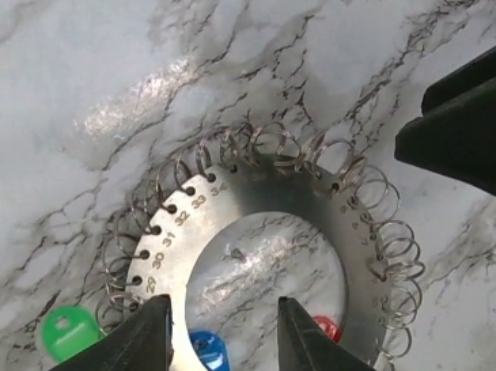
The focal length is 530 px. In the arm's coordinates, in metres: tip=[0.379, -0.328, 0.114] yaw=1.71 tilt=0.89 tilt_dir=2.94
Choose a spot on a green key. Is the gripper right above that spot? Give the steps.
Green key: pixel (71, 329)
Spot straight below the gripper: (154, 275)
Error right in the picture ~ -0.034 m
Error up in the picture ~ -0.021 m
Picture right, in the arm's axes = (cos(yaw), sin(yaw)) = (cos(1.71), sin(1.71)) = (-0.139, 0.990)
Picture up, in the arm's axes = (-sin(yaw), cos(yaw)) = (-0.990, -0.139)
Move = error right * picture right + error up * picture up = -0.034 * (-0.139, 0.990) + (-0.021) * (-0.990, -0.139) = (0.026, -0.031) m
Target = tip + move = (0.379, -0.328) + (0.026, -0.031) = (0.405, -0.359) m
Length of the move = sqrt(0.026**2 + (-0.031)**2) = 0.040 m
Lined up (within 0.02 m)? 0.040 >= 0.02, so no
